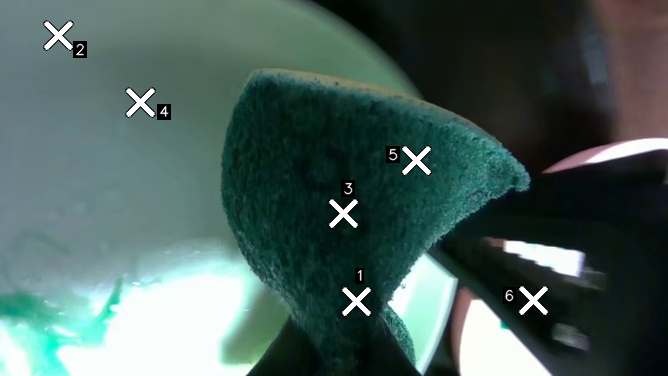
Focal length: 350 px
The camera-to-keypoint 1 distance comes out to 73 millimeters.
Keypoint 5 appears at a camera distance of 74 millimeters.
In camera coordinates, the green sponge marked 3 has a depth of 73 millimeters.
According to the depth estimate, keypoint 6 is 107 millimeters from the camera.
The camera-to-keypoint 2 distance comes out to 74 millimeters.
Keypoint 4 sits 86 millimeters from the camera.
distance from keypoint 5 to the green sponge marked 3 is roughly 19 millimeters
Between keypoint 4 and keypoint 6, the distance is 126 millimeters.
